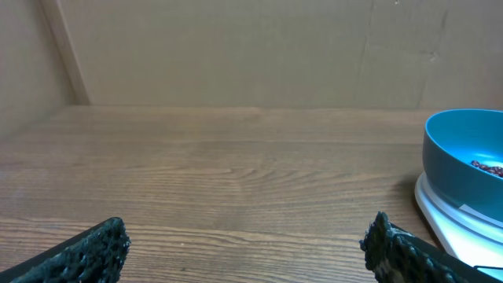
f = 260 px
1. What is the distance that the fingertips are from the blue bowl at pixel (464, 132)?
37.0 centimetres
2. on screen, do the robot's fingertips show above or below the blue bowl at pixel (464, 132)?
Below
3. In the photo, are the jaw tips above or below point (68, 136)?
Below
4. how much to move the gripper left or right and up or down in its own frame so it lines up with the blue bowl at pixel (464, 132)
Right: 27.9 centimetres; down: 6.3 centimetres
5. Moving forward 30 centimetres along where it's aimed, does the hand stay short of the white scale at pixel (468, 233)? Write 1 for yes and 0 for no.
0
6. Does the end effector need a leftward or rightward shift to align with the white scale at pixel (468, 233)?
Right
